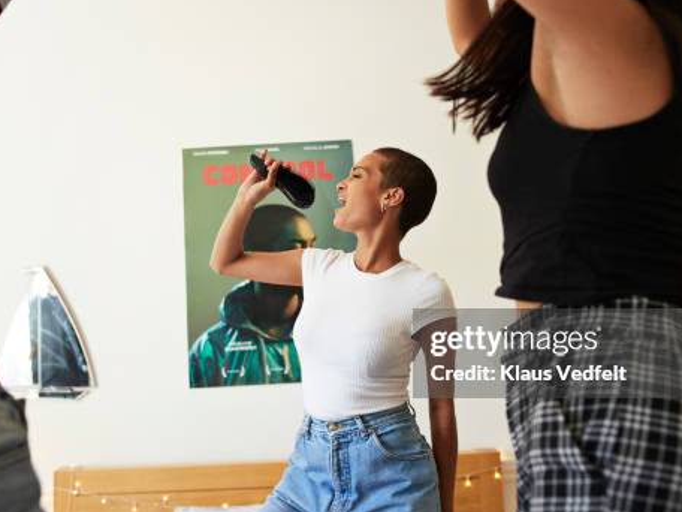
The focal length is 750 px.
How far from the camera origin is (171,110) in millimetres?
2908

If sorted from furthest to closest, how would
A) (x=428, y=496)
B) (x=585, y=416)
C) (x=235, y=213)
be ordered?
(x=235, y=213) → (x=428, y=496) → (x=585, y=416)

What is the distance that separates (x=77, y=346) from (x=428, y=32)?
179 cm

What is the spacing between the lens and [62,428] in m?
2.72

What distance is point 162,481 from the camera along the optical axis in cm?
260

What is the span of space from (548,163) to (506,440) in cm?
215

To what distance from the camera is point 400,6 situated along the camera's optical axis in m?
2.95

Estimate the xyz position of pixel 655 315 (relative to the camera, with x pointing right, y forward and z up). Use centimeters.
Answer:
(29, 70, -5)

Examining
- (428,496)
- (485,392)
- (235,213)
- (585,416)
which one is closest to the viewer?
(585,416)

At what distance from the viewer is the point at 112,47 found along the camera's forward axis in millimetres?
2940

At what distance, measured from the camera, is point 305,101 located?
2897 mm

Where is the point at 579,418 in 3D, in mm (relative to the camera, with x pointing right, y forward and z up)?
(214, 680, -146)

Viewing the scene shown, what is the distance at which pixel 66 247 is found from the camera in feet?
9.31

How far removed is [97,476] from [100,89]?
1.46 m

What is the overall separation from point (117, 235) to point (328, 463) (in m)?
1.59

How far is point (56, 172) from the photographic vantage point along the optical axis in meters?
2.88

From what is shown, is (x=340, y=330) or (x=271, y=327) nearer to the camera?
(x=340, y=330)

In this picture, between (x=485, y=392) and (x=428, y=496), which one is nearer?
(x=428, y=496)

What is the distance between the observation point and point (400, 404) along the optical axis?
1.66 meters

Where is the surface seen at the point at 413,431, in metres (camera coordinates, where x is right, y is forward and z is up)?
(0.16, 1.63, -0.38)

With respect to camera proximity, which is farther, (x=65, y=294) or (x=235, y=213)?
(x=65, y=294)

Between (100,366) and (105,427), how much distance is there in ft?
0.73

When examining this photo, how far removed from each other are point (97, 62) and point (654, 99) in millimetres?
2616
